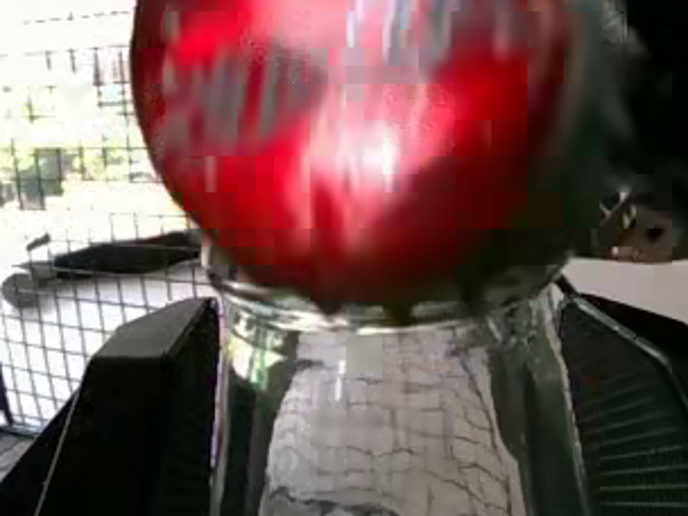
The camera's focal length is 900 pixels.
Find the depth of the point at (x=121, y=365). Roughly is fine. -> 3 in
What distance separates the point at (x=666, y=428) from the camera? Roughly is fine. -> 3 in
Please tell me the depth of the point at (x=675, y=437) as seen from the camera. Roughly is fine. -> 3 in
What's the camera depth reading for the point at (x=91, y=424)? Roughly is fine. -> 3 in
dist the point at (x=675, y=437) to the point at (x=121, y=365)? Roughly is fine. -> 2 in
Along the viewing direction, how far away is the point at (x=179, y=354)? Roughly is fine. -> 3 in
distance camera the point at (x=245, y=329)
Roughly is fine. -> 3 in
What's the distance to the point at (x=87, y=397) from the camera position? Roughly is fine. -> 3 in
